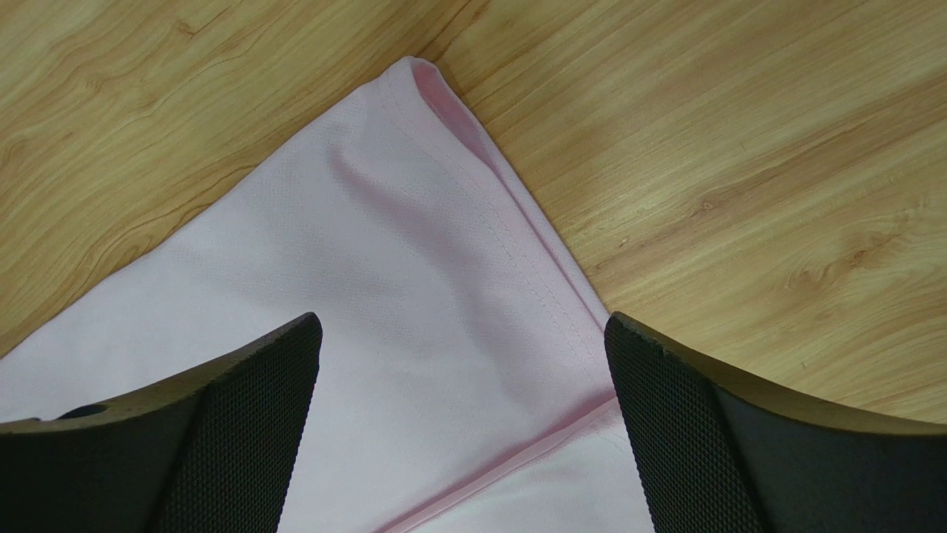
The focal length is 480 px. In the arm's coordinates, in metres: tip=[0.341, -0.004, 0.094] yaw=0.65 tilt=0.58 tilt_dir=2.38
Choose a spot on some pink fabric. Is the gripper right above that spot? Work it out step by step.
Pink fabric: pixel (382, 232)
Spot straight below the gripper: (484, 249)
Gap right in the image: about -0.048 m
Gap up in the image: about 0.008 m
Image right, in the arm's axes = (cos(yaw), sin(yaw)) = (cos(0.65), sin(0.65)) = (0.796, 0.605)
Image up, in the arm's axes = (-sin(yaw), cos(yaw)) = (-0.605, 0.796)
Move = gap right * image right + gap up * image up = -0.048 * (0.796, 0.605) + 0.008 * (-0.605, 0.796) = (-0.043, -0.023) m
Goal = tip + move = (0.341, -0.004) + (-0.043, -0.023) = (0.298, -0.027) m
Length of the move = sqrt((-0.043)^2 + (-0.023)^2) = 0.049 m
Lined up (within 0.02 m)? 0.049 >= 0.02, so no
